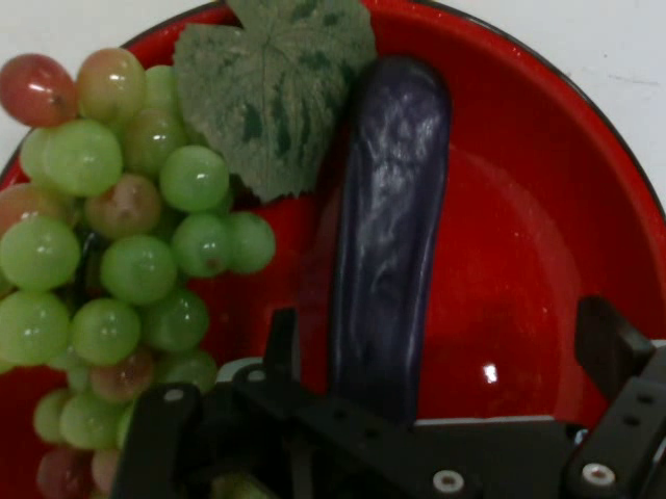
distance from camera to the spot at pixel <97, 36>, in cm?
Depth: 26.6 cm.
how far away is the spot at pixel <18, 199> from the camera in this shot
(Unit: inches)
Roughly 7.2 in.
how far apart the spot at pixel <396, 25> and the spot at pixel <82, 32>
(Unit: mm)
~134 mm
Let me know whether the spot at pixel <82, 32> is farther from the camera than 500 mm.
no
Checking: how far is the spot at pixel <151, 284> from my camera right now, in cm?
Roughly 18.0 cm from the viewpoint.
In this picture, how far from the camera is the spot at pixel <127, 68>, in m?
0.183 m, roughly.
